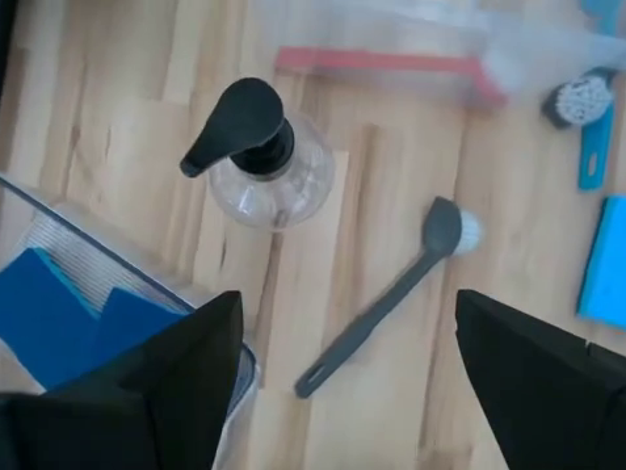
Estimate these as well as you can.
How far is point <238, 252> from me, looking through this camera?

Its depth is about 351 millimetres.

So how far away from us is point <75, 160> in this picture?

Around 351 millimetres.

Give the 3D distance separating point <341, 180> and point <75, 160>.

It comes to 221 millimetres.

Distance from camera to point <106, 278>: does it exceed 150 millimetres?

yes

